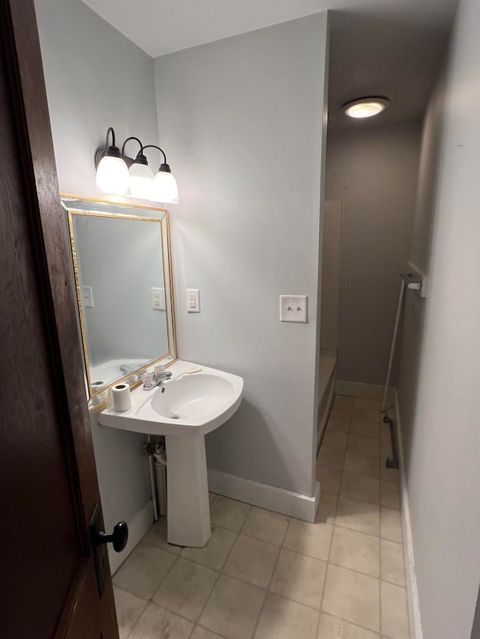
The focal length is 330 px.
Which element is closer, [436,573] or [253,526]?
[436,573]

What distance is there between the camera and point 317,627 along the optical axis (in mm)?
1279

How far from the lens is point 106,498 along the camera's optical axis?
1.48 meters

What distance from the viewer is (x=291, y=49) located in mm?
1348

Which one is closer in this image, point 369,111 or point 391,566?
point 391,566

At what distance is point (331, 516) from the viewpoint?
1.79 metres

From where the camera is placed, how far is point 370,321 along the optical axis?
2.92 metres

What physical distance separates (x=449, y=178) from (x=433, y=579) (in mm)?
1360

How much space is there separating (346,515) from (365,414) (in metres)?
1.14

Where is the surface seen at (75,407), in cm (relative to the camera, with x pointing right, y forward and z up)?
(-30, 60, -16)

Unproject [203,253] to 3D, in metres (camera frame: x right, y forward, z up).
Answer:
(-0.19, 1.70, 0.34)

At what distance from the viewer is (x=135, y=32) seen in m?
1.39

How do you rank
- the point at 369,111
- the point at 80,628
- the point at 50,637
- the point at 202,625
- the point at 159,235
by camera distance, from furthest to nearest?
the point at 369,111
the point at 159,235
the point at 202,625
the point at 80,628
the point at 50,637

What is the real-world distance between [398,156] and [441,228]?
1.59m

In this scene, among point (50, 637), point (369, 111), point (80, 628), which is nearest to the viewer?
point (50, 637)

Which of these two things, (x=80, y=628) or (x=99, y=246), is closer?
(x=80, y=628)

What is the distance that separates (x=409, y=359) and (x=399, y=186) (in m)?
1.40

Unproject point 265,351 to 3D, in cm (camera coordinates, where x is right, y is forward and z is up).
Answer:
(13, 168, -16)

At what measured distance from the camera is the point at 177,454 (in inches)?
61.3

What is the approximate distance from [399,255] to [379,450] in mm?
1527

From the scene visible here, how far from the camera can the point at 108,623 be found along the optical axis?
0.70 m

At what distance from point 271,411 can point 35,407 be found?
139 cm

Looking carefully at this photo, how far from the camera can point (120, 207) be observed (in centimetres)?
147
